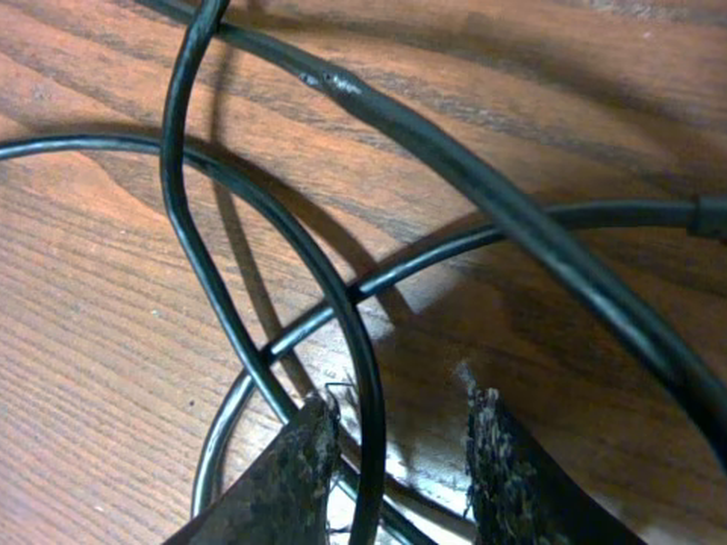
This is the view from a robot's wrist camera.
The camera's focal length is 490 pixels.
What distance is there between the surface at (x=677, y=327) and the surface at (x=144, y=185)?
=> About 12.3 cm
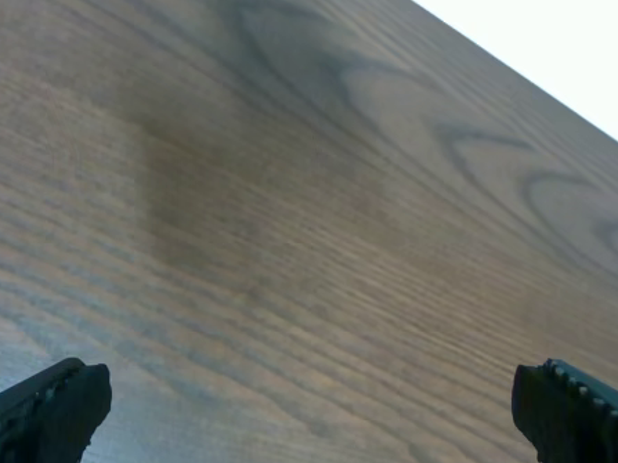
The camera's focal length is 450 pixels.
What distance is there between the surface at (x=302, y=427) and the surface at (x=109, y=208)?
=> About 18.3 cm
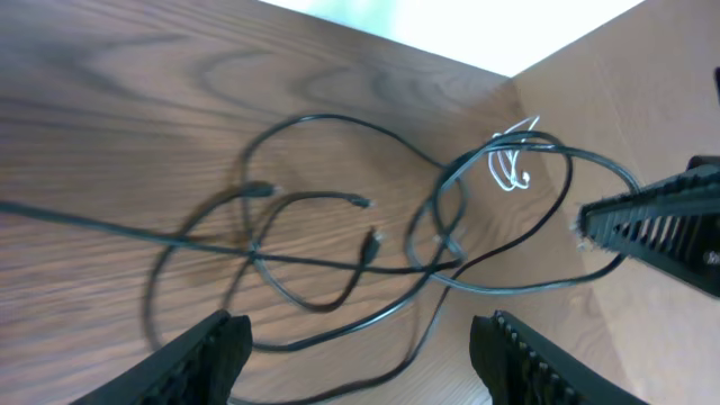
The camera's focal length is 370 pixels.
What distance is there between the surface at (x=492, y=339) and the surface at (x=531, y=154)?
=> About 82.8 cm
